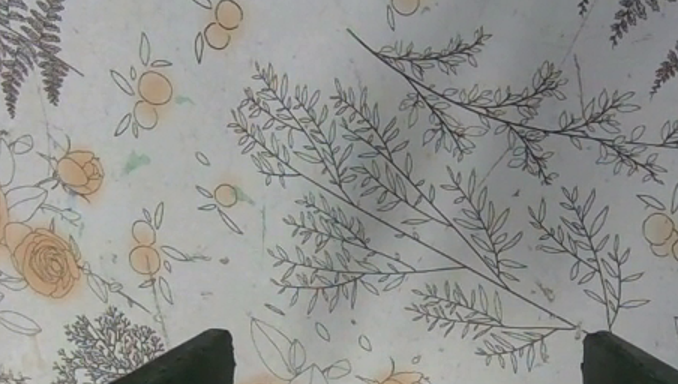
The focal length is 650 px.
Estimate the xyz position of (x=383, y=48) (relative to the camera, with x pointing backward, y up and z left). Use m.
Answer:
(-0.206, 0.044, -0.014)

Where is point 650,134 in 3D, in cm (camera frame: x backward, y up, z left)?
(-18.3, 1.7, -9.1)

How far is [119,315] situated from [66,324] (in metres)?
0.03

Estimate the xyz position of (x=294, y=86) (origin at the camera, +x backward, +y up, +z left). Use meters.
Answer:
(-0.217, 0.033, 0.013)

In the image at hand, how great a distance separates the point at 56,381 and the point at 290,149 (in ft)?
0.46

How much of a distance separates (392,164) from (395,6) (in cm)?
4.7

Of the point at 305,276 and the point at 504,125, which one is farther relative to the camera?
the point at 305,276

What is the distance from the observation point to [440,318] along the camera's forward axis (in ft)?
0.69

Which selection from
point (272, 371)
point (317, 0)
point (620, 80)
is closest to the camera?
point (620, 80)

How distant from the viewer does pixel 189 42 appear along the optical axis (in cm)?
22.7

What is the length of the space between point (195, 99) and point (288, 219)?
5.1 centimetres

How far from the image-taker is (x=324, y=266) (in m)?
0.22

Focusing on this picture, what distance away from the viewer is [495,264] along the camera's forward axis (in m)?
0.20

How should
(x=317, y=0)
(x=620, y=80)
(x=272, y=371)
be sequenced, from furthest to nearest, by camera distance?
(x=272, y=371) → (x=317, y=0) → (x=620, y=80)

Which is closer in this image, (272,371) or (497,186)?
(497,186)

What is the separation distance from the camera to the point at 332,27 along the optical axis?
211mm

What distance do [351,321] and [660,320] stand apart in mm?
100

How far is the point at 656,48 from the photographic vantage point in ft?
0.59

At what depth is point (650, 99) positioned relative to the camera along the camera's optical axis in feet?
0.60

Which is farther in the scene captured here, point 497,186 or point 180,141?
point 180,141

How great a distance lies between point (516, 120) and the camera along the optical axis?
19.5cm

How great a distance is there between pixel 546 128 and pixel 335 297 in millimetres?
89

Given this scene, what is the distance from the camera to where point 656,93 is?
18.2 cm
